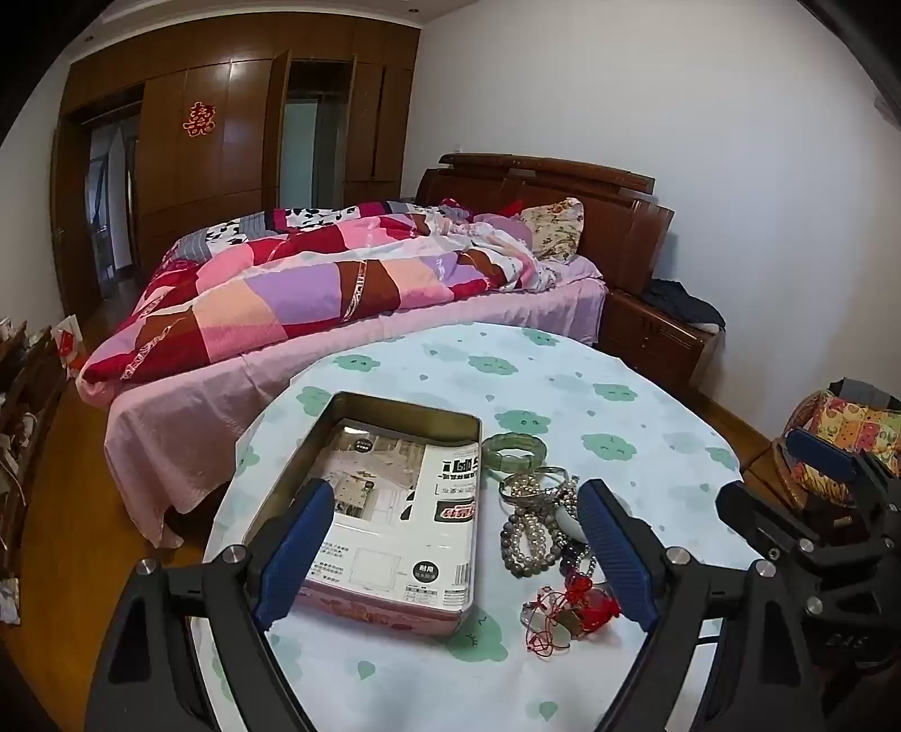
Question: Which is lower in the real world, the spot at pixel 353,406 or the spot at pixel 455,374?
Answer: It's the spot at pixel 455,374.

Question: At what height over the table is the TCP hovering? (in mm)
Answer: The drop is 142 mm.

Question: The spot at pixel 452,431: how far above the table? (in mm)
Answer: It's 17 mm up.

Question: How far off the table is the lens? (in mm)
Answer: The camera is at 243 mm.

